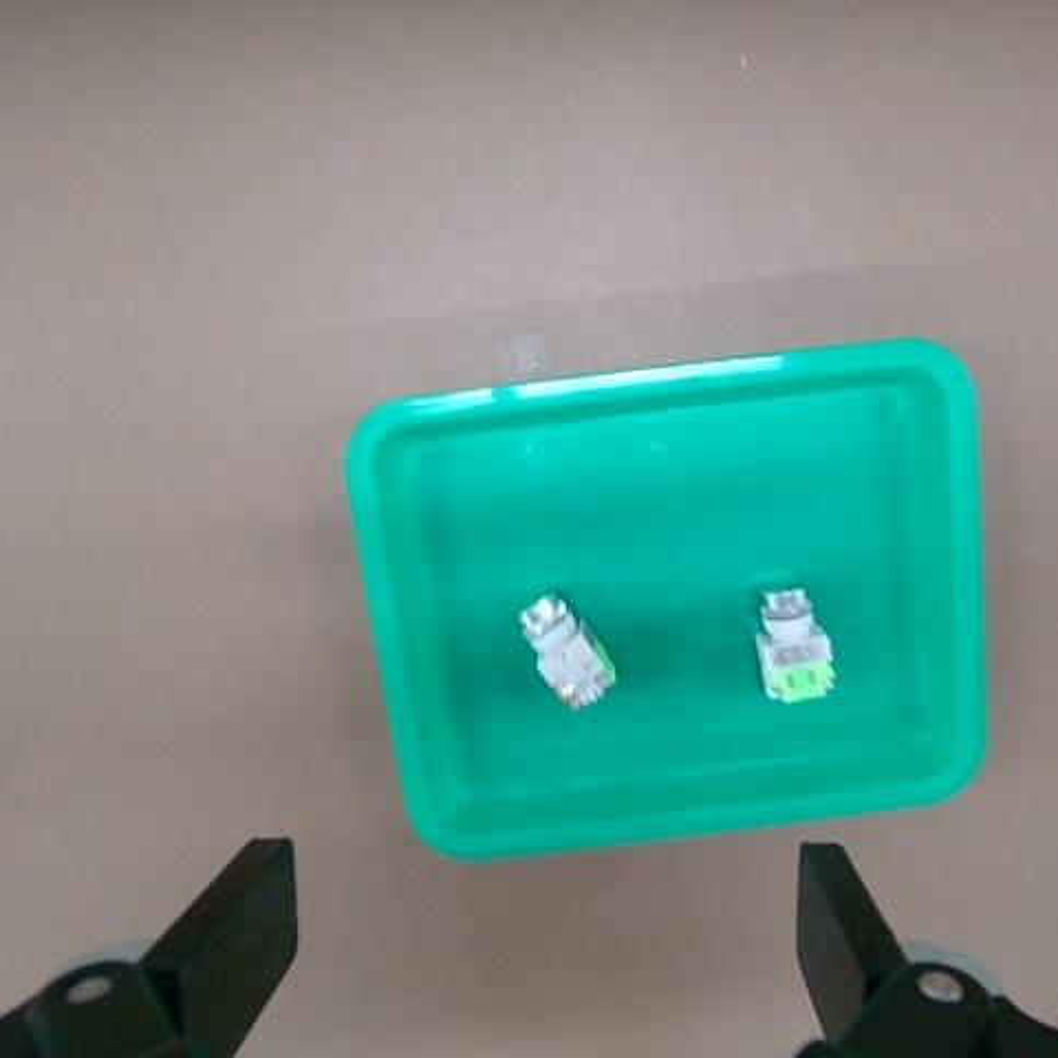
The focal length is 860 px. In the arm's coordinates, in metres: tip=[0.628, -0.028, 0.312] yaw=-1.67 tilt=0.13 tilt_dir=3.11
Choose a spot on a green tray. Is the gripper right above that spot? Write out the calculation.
Green tray: pixel (664, 474)
Spot straight below the gripper: (580, 525)
Error right in the image ≈ 0.046 m
Error up in the image ≈ 0.028 m
Image right, in the arm's axes = (cos(yaw), sin(yaw)) = (cos(-1.67), sin(-1.67)) = (-0.099, -0.995)
Image up, in the arm's axes = (-sin(yaw), cos(yaw)) = (0.995, -0.099)
Move = error right × image right + error up × image up = 0.046 × (-0.099, -0.995) + 0.028 × (0.995, -0.099) = (0.023, -0.049) m
Goal = tip + move = (0.628, -0.028) + (0.023, -0.049) = (0.651, -0.077) m
Distance to move = √(0.023² + (-0.049)²) = 0.054 m
Lined up (within 0.02 m)? 0.054 ≥ 0.02, so no
